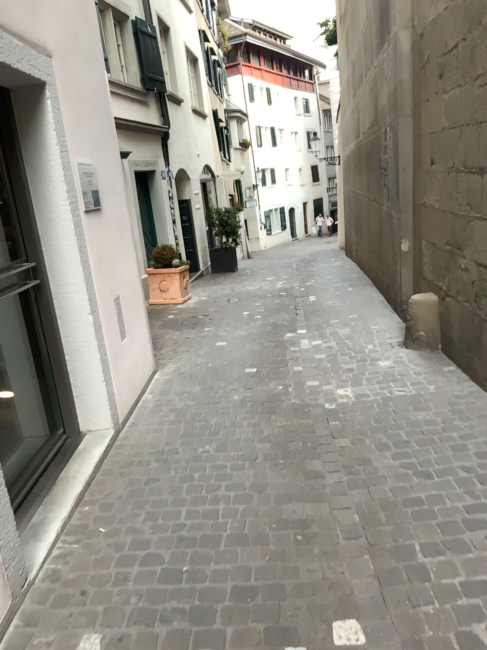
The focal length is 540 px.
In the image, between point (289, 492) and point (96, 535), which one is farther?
point (289, 492)

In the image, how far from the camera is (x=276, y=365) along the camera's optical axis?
15.4 feet

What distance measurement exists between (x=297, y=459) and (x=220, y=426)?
0.68 metres

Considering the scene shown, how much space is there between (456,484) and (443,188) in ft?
8.32

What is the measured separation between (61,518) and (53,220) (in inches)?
63.5

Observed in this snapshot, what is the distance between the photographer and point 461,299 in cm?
398

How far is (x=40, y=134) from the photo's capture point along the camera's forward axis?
2.97 meters

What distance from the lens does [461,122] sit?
3.78 metres

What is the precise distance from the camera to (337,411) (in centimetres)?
362

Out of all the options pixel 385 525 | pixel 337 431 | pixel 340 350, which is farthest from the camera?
pixel 340 350

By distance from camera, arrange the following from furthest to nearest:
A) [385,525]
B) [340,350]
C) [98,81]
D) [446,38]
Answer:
[340,350] > [446,38] > [98,81] > [385,525]

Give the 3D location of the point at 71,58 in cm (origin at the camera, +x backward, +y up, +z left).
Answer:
(-351, 170, 112)

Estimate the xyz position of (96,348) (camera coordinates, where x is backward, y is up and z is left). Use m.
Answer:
(-3.38, -0.15, 0.92)

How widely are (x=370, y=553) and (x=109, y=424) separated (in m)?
1.83

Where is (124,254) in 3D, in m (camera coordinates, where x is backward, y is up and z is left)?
(-4.16, 0.53, 0.92)

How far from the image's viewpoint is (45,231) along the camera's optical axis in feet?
10.2

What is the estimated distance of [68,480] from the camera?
286 cm

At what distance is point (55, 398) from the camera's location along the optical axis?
10.9 feet

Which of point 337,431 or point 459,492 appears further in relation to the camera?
point 337,431

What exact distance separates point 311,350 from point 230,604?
3.17 meters

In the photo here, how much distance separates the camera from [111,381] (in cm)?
349

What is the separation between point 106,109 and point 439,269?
2881 mm

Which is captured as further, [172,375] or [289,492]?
[172,375]
